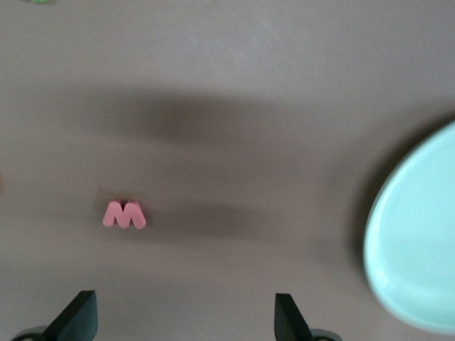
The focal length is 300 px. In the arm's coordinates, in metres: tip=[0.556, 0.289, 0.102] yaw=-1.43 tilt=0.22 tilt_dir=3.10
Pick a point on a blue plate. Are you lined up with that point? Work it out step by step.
Blue plate: pixel (410, 240)
Going straight down, the gripper lands at: (199, 218)
Gap right in the picture ≈ 0.183 m
Gap up in the picture ≈ -0.019 m
Picture right, in the arm's axes = (cos(yaw), sin(yaw)) = (cos(-1.43), sin(-1.43)) = (0.140, -0.990)
Picture up, in the arm's axes = (-sin(yaw), cos(yaw)) = (0.990, 0.140)
Move = gap right * picture right + gap up * picture up = 0.183 * (0.140, -0.990) + (-0.019) * (0.990, 0.140) = (0.007, -0.184) m
Goal = tip + move = (0.556, 0.289) + (0.007, -0.184) = (0.563, 0.105) m
Length of the move = sqrt(0.007^2 + (-0.184)^2) = 0.184 m
Lined up (within 0.02 m)? 0.184 >= 0.02, so no
